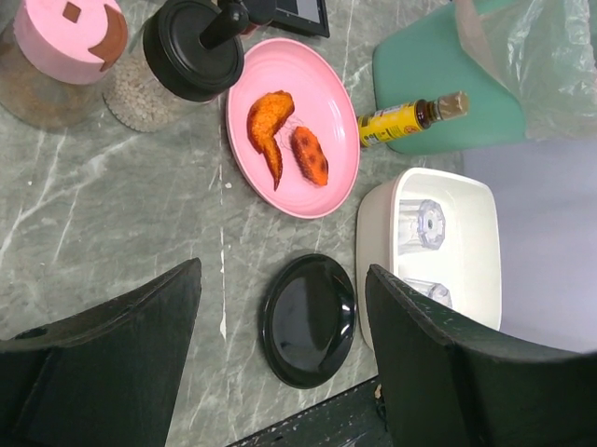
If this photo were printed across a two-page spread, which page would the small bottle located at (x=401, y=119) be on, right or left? Right
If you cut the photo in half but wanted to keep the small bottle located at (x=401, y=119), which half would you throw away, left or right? Left
